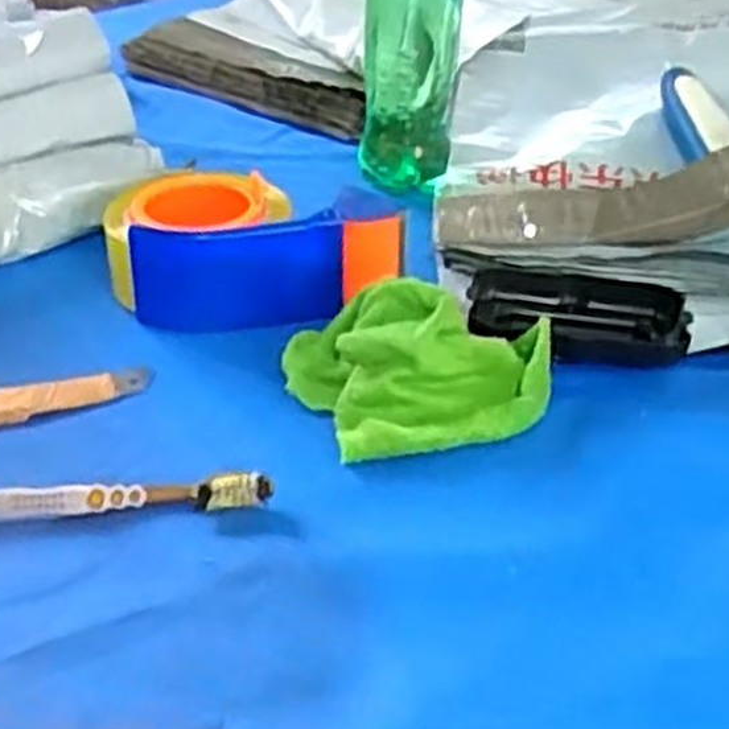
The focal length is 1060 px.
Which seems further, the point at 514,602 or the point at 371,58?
the point at 371,58

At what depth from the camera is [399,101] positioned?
28.24 inches

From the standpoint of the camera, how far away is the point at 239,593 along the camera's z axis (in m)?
0.426

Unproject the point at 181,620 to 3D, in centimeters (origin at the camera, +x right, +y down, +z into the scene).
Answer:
(-7.1, 9.8, 41.9)

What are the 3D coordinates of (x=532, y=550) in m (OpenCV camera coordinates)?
(0.069, 0.075, 0.446)

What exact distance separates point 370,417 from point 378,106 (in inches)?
11.66

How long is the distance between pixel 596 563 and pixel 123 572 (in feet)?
0.630

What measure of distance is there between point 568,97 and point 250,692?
0.540 metres

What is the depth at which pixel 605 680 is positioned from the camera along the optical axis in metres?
0.397

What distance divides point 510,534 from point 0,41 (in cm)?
45.0

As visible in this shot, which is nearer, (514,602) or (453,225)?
(514,602)

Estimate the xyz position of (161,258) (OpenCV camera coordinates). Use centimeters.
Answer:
(-11.0, -5.8, 56.4)

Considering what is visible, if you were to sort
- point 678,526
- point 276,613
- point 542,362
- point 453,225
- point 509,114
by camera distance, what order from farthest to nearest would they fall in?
point 509,114
point 453,225
point 542,362
point 678,526
point 276,613

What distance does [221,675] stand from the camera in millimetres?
398

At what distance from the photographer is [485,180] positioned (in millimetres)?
694

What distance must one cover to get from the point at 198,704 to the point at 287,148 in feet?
1.590

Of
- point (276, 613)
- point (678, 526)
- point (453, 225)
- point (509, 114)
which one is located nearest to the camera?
point (276, 613)

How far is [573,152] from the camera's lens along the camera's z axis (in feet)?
2.319

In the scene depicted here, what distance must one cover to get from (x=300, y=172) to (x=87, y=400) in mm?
299

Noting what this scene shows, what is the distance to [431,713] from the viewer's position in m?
0.384

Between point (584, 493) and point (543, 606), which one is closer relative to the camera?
point (543, 606)

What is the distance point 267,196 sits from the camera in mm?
597

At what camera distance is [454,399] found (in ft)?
1.697
